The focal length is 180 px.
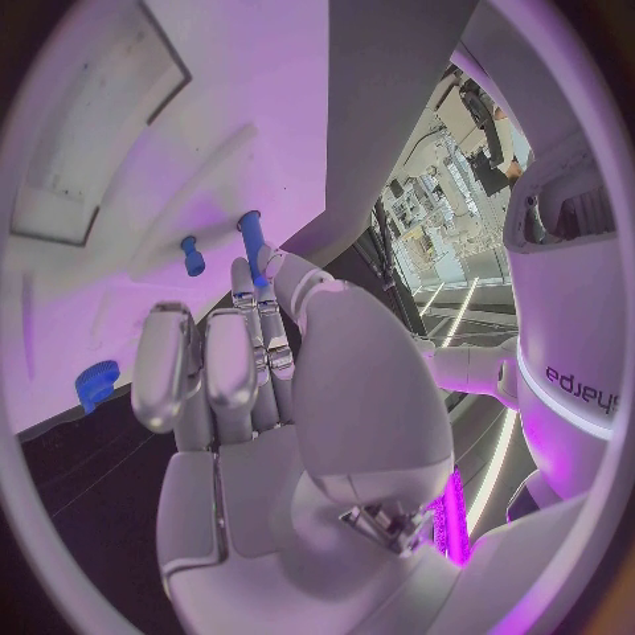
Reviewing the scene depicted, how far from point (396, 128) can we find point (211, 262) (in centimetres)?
23.2

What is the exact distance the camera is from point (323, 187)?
0.587 feet

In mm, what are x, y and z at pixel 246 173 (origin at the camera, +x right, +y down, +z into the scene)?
(-42, -74, 98)

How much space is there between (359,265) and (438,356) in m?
0.401

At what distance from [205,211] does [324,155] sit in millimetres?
105

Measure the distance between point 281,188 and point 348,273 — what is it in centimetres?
54.8

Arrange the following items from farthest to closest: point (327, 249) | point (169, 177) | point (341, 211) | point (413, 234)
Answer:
point (413, 234), point (327, 249), point (341, 211), point (169, 177)

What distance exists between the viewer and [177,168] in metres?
0.060

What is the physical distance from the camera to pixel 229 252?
15.6 centimetres

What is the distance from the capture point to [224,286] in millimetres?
215

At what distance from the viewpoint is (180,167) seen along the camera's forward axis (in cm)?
6.1

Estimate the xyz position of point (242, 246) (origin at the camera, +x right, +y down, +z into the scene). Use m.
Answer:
(-0.068, -0.055, 0.164)

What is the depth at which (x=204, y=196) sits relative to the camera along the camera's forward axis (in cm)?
8.6

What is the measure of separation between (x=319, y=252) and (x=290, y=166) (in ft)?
1.005

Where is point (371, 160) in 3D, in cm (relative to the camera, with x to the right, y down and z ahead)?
(7.7, -16.0, 18.8)

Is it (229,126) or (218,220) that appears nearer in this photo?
(229,126)

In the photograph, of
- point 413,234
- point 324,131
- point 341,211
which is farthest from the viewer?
point 413,234

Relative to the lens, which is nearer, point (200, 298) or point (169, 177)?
point (169, 177)

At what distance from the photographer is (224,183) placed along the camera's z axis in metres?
0.090

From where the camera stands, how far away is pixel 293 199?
0.528 feet

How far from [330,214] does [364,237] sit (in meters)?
0.490

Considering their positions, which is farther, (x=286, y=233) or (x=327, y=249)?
(x=327, y=249)

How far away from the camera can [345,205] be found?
10.69 inches
